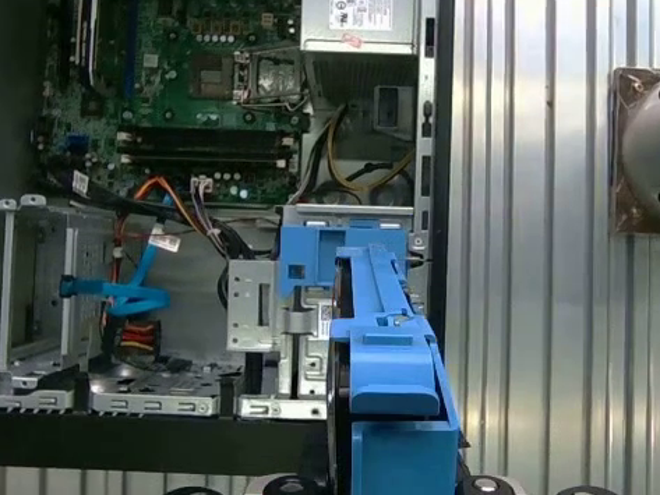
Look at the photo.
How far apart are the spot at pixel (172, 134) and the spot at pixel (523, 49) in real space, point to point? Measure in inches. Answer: About 13.6in.
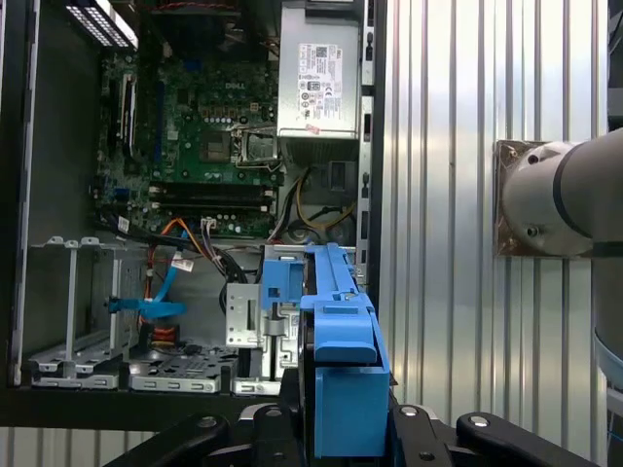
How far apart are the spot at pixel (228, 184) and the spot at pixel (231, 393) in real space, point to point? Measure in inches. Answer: About 10.4in.
